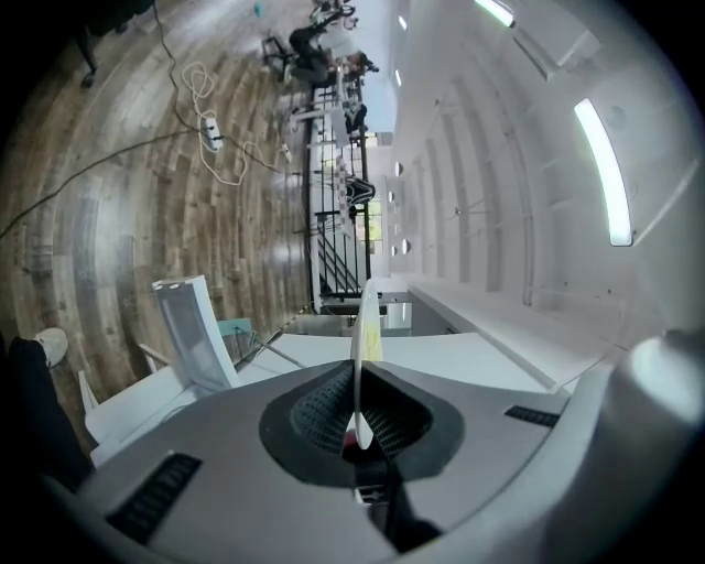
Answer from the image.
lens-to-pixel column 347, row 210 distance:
2.01m.
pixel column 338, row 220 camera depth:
2.70m.
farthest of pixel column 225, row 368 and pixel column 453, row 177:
Pixel column 453, row 177.
